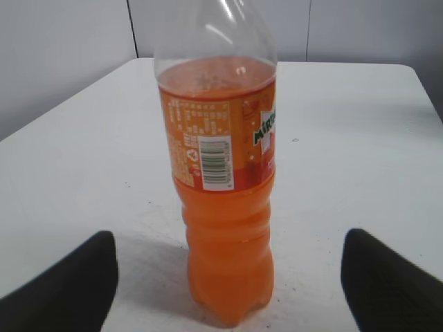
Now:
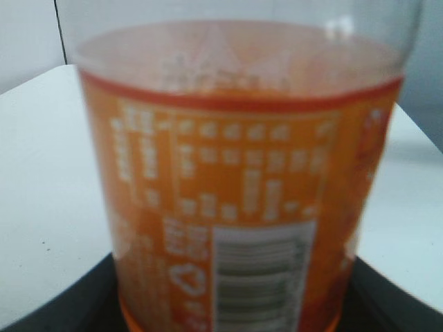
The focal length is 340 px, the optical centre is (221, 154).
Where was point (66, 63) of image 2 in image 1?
[138, 57]
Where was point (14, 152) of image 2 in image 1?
[105, 127]
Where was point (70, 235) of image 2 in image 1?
[146, 179]
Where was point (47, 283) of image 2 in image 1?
[134, 204]
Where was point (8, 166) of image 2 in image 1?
[103, 136]
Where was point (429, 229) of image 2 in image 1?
[404, 183]
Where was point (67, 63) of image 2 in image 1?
[138, 57]
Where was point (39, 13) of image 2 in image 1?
[115, 17]
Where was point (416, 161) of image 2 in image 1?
[416, 133]
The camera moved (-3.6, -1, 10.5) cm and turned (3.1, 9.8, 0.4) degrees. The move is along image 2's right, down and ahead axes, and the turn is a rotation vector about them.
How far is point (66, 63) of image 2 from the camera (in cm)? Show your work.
In image 1: (138, 57)
Lens distortion: small
Corrected for the turn = (138, 57) rotated by (-3.1, -9.8, -0.4) degrees = (74, 72)
Disparity in y = 72 − 63 = 9 px, too small to triangulate
Depth by eye ≈ 65.8 cm
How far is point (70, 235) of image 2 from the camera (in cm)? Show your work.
In image 1: (146, 179)
Lens distortion: small
Corrected for the turn = (146, 179) rotated by (-3.1, -9.8, -0.4) degrees = (82, 200)
Disparity in y = 200 − 235 = -35 px
Pixels from centre = 200 − 154 = 46 px
Depth = (focal length × move down − pixels from centre × move ahead) ÷ disparity = (340 × (-1) − 46 × 10.5) ÷ (-35) = (-340 − 483) ÷ (-35) = -823 ÷ (-35) = 23.5 cm
